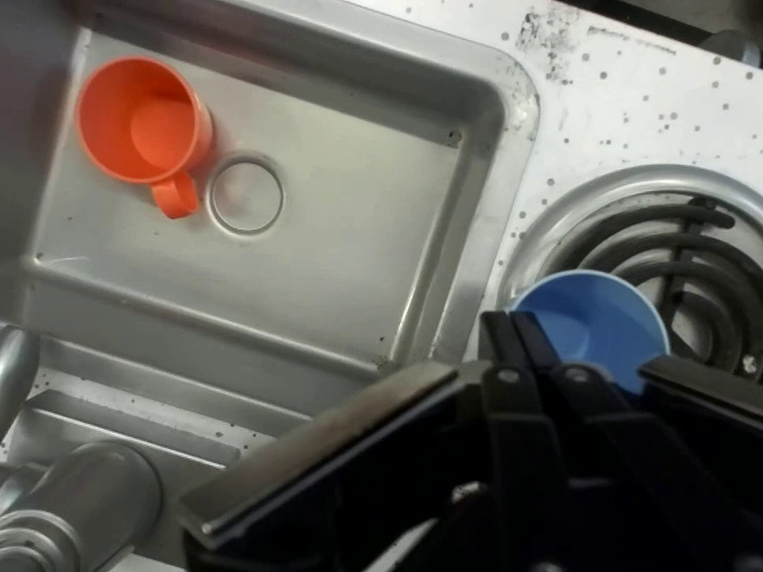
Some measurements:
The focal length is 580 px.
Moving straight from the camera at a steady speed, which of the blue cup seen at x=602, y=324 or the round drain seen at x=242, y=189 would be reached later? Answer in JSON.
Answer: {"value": "the round drain"}
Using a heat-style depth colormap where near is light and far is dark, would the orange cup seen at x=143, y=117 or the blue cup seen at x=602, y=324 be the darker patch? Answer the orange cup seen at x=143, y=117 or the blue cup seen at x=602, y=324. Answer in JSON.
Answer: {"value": "the orange cup"}
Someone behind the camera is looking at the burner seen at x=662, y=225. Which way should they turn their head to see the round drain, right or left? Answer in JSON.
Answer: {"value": "left"}
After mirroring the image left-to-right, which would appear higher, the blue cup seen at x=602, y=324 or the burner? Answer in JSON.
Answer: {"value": "the burner"}
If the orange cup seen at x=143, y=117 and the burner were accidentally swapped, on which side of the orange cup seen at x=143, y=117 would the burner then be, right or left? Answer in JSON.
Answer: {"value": "left"}
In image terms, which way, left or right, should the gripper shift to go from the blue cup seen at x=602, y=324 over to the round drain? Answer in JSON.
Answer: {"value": "left"}
